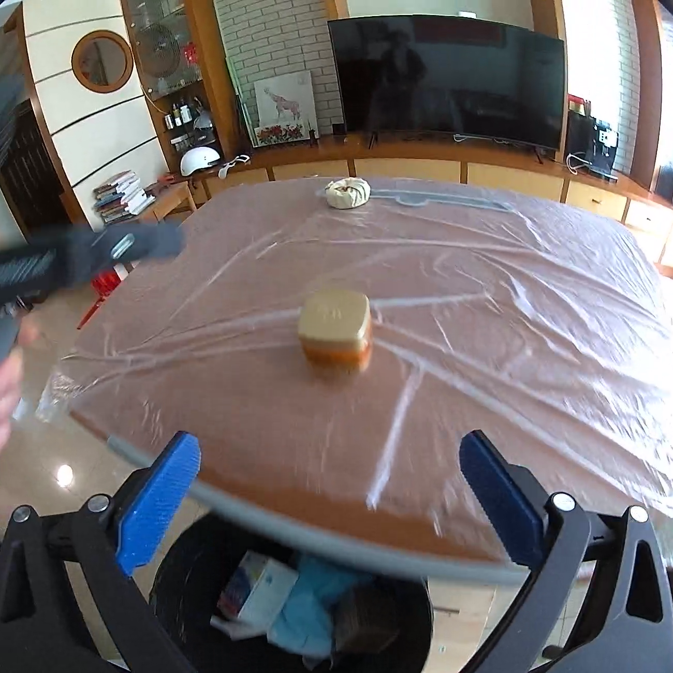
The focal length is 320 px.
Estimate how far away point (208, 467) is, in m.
0.182
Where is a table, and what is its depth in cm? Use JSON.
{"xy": [528, 321], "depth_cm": 21.8}
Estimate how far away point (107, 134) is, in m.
1.266
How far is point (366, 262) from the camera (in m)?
0.292
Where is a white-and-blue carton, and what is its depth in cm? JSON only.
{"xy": [257, 590], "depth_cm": 23.3}
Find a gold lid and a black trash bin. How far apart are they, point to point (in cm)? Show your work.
Gold lid: at (334, 331), depth ≈ 19.3 cm
Black trash bin: at (176, 595), depth ≈ 19.1 cm
Difference across the image ≈ 26.7 cm
Depth difference = 19.3 - 19.1 = 0.2 cm
Total distance = √(difference across the image² + depth difference²) = √(26.7² + 0.2²) = 26.7 cm
